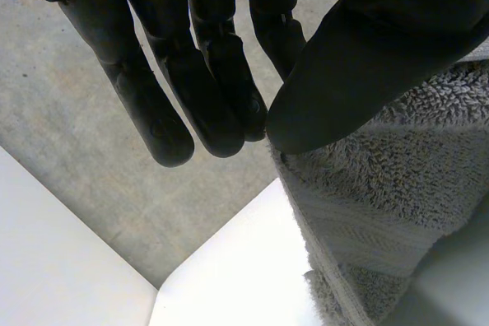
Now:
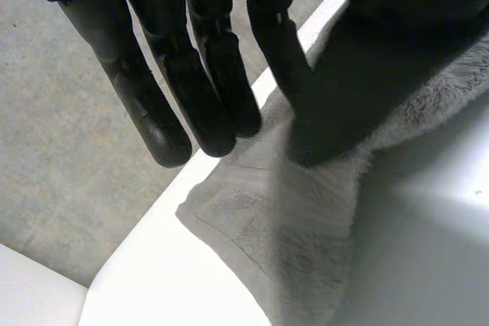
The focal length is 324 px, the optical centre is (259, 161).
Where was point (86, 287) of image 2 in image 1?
[157, 288]
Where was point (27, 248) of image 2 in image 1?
[114, 241]
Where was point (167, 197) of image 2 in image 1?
[244, 217]
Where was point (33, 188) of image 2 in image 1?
[129, 189]
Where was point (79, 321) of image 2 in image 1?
[149, 320]
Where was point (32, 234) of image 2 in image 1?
[120, 229]
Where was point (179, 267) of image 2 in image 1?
[260, 293]
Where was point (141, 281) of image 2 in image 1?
[216, 298]
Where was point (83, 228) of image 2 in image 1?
[163, 232]
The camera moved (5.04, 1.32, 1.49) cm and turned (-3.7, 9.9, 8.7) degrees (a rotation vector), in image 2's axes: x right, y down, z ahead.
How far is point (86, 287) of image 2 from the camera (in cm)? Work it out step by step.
Same point in image 1: (157, 288)
Lens distortion: small
Without the rotation = (157, 288) rotated by (3.7, -9.9, -8.7) degrees = (115, 291)
Parallax in x = 115 - 86 = 29 px
Pixels from centre = 115 - 259 = -144 px
Depth = (focal length * move right - pixels from centre * move ahead) / parallax = (324 * 5.04 - (-144) * 1.49) / 29 = (1632.96 - (-214.56)) / 29 = 1847.52 / 29 = 63.7 cm
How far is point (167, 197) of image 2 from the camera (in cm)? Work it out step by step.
Same point in image 1: (244, 217)
Lens distortion: small
Without the rotation = (244, 217) rotated by (3.7, -9.9, -8.7) degrees = (195, 203)
Parallax in x = 195 - 167 = 28 px
Pixels from centre = 195 - 259 = -64 px
Depth = (focal length * move right - pixels from centre * move ahead) / parallax = (324 * 5.04 - (-64) * 1.49) / 28 = (1632.96 - (-95.36)) / 28 = 1728.32 / 28 = 61.7 cm
